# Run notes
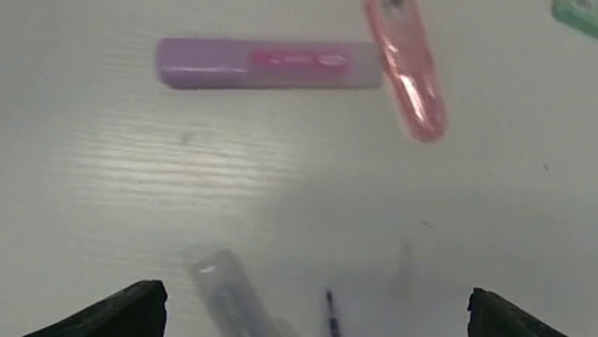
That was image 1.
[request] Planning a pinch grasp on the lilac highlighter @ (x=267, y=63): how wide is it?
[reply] 24 millimeters
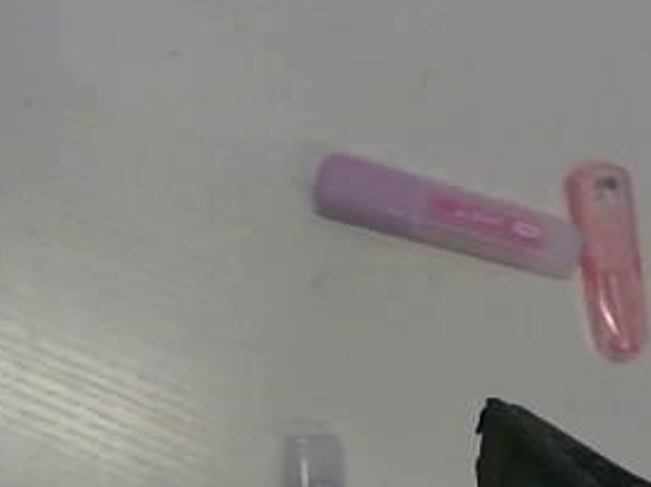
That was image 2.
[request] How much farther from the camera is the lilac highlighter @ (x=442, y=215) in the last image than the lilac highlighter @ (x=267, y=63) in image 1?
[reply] 100 millimeters
